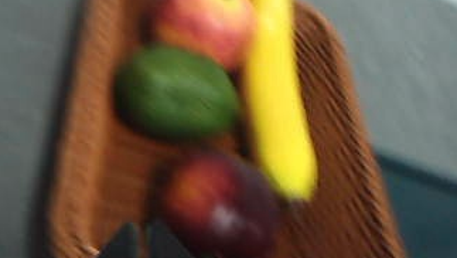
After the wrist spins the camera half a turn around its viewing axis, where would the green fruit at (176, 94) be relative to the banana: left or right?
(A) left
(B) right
B
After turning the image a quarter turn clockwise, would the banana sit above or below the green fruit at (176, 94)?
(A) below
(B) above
A
